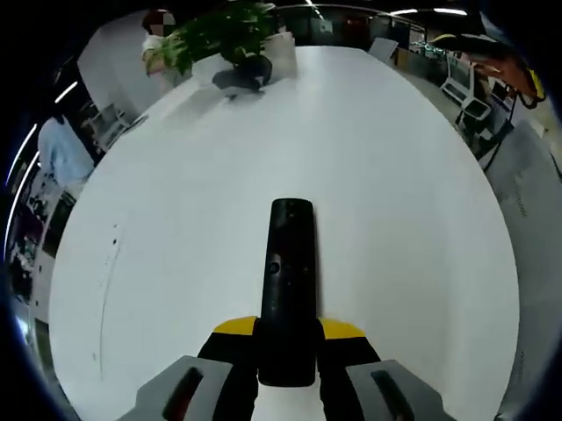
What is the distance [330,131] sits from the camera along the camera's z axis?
0.779ft

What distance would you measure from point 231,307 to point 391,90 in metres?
0.533

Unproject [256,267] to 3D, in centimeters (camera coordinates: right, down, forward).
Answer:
(-2.9, 3.7, 15.7)

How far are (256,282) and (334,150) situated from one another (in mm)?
178

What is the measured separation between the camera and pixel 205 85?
18.20 inches

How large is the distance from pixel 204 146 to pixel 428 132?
384mm

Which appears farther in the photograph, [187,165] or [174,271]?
[187,165]

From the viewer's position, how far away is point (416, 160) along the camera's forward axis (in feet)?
0.644

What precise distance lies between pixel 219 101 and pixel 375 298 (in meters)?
0.495

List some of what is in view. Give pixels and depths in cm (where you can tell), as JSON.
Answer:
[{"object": "plant", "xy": [230, 35]}, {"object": "remote", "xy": [291, 281], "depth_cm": 11.8}, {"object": "table", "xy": [395, 175], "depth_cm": 18.7}]

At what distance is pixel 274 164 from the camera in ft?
0.704

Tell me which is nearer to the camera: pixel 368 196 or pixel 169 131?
pixel 368 196

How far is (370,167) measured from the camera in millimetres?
196

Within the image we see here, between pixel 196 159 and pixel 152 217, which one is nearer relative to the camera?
pixel 152 217

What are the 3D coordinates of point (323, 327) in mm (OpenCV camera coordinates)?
(19, 58, 92)

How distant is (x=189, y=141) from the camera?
0.279 meters

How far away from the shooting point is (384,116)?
0.253 metres

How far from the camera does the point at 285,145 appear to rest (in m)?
0.231
